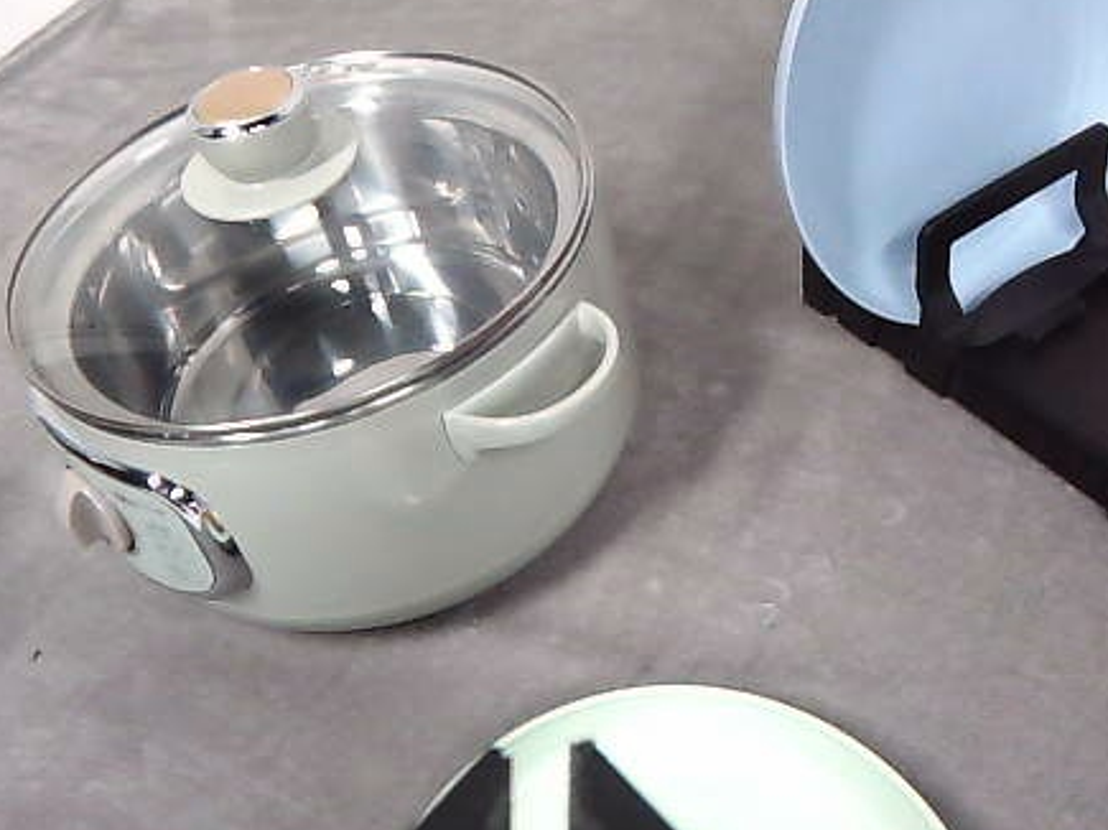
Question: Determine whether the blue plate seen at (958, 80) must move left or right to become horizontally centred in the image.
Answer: Left.

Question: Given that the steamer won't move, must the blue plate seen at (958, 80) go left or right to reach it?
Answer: Left.

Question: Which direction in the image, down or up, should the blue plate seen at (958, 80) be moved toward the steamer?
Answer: Down.

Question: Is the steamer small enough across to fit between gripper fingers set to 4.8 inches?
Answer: No.

